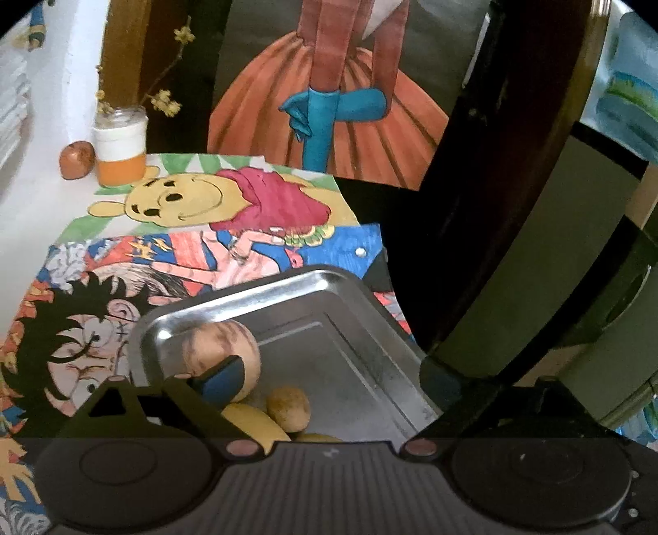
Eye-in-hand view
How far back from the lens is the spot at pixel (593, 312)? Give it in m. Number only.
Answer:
0.489
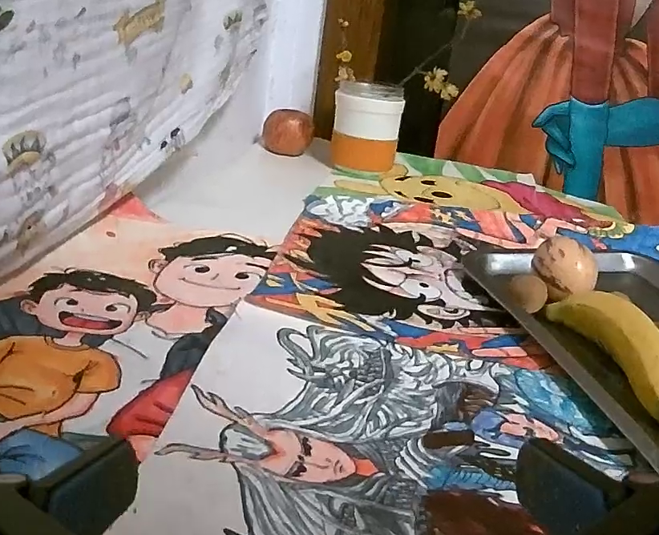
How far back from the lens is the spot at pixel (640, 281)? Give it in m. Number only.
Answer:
0.472
